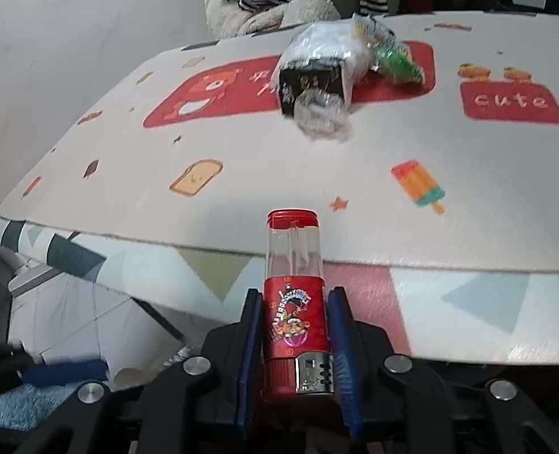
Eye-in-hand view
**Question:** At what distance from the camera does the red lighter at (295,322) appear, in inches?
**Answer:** approx. 4.6 inches

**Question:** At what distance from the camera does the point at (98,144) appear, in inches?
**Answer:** approx. 18.0 inches

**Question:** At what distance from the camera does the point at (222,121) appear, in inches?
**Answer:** approx. 14.3 inches

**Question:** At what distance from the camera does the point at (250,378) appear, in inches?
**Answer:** approx. 3.5 inches

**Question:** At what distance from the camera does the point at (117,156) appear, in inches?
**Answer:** approx. 15.6 inches

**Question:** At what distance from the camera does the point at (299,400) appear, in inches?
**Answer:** approx. 4.0 inches

